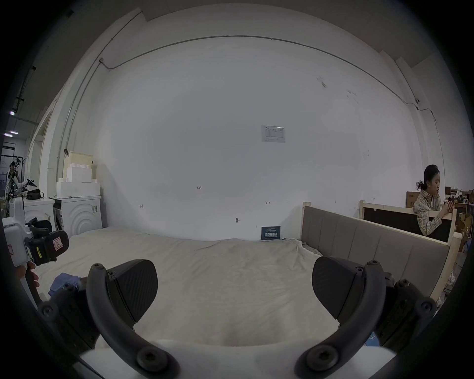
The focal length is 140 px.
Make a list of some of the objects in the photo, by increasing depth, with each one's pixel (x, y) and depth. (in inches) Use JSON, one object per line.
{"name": "white paper notice", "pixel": [269, 133], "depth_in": 47.6}
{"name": "dark blue sign", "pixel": [267, 233], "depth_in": 47.9}

